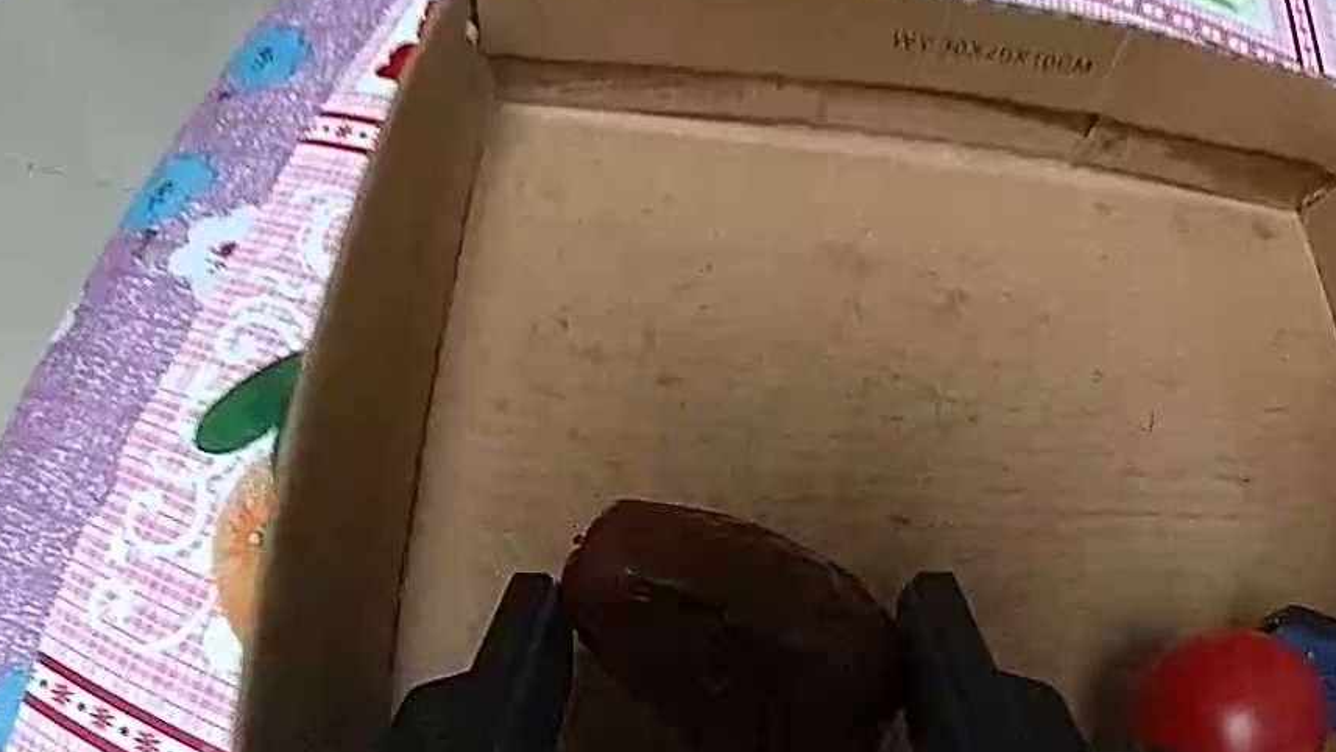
Which direction, right or left, gets the large dark brown date over to the cardboard tray at (1085, 319)?
right

Against the cardboard tray at (1085, 319), is the large dark brown date farther from or nearer to the camera? Reply farther or closer.
closer

If the robot picked up the cardboard tray at (1085, 319), which way would it have to carry it in the image to reach the large dark brown date, down or up?
down

